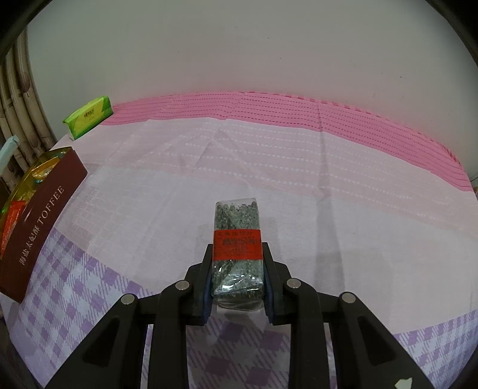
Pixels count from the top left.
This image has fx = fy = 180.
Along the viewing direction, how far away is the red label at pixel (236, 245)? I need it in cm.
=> Approximately 9.8 cm
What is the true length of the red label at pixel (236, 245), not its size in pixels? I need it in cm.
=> Approximately 2.6 cm
